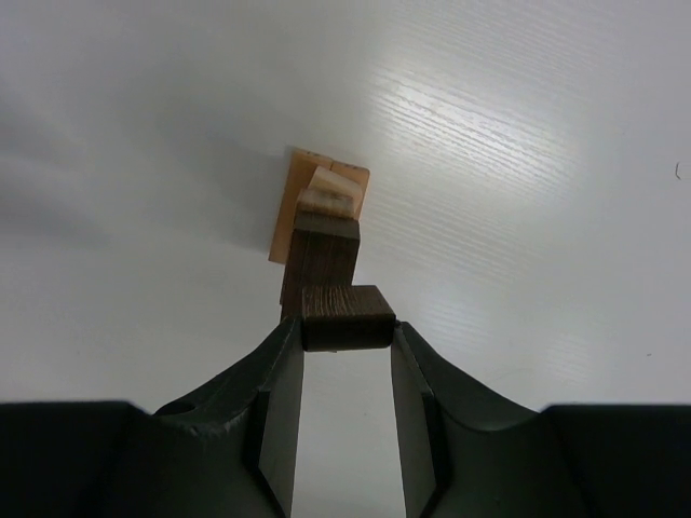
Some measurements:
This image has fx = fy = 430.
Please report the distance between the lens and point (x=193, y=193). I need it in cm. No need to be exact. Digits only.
28
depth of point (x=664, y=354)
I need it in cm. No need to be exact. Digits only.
33
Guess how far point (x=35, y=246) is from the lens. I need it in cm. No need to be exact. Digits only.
29
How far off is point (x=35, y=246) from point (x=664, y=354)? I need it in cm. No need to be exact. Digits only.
47
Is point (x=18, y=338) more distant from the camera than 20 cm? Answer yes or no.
yes
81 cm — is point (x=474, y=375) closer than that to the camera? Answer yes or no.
yes
